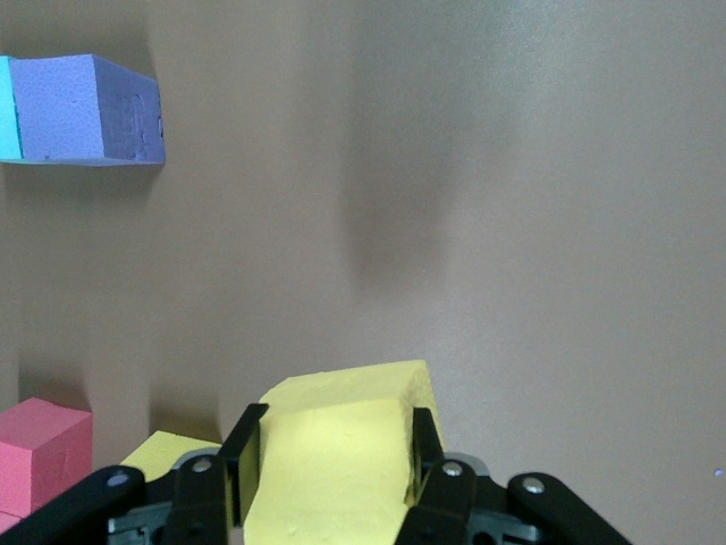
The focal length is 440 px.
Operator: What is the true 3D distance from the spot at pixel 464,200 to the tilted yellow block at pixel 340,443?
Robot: about 20.6cm
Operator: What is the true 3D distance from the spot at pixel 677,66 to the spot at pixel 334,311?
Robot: about 26.6cm
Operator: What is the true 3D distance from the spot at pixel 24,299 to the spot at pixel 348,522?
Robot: about 37.5cm
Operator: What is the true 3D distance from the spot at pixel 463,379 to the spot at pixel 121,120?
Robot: about 28.9cm
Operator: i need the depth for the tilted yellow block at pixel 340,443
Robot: about 13.1cm
